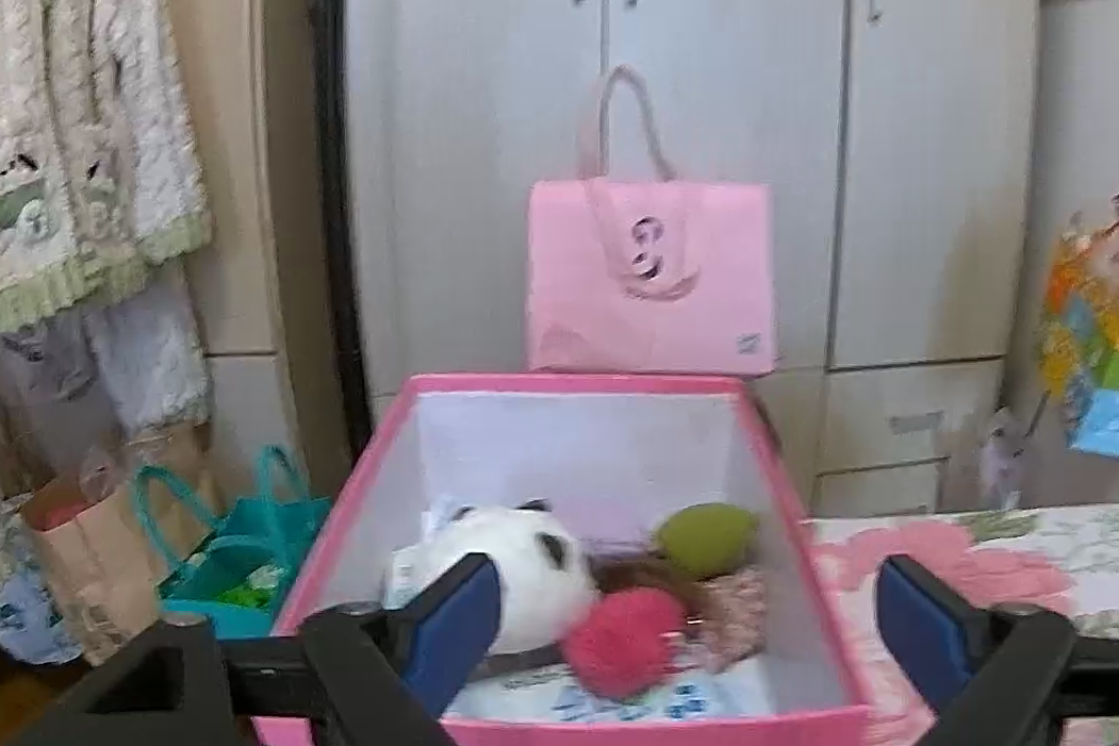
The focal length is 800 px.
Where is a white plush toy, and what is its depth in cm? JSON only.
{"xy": [549, 592], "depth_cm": 33.4}
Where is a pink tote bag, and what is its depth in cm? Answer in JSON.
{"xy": [644, 275], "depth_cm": 100.1}
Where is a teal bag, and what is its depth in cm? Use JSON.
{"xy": [194, 587], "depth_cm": 88.0}
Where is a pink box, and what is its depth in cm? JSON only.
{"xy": [620, 452], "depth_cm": 49.5}
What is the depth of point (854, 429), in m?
1.291
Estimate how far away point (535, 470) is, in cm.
49.5
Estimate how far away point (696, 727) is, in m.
0.221
